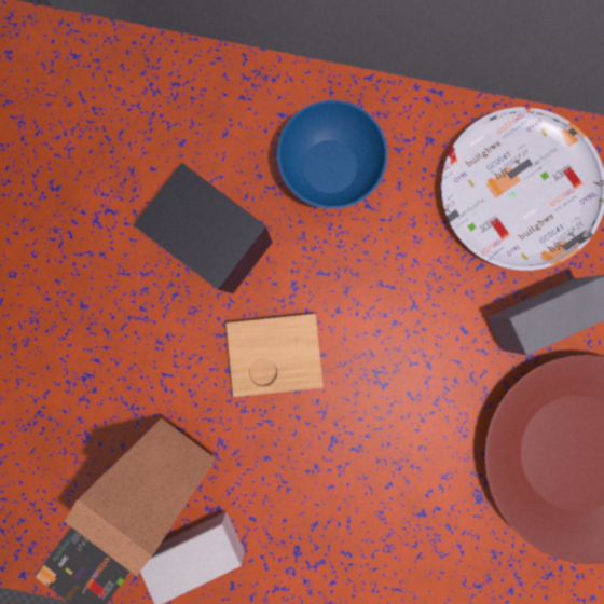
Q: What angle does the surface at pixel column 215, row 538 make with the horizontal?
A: Approx. 0°
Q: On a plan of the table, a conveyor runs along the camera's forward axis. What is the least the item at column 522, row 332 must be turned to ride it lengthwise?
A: Approx. 65°
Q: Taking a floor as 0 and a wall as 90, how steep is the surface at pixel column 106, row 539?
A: Approx. 22°
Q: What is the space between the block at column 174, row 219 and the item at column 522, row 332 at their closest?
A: Approx. 0.258 m
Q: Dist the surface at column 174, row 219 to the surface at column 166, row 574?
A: Approx. 0.363 m
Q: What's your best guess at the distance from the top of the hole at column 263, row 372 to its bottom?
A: Approx. 0.006 m
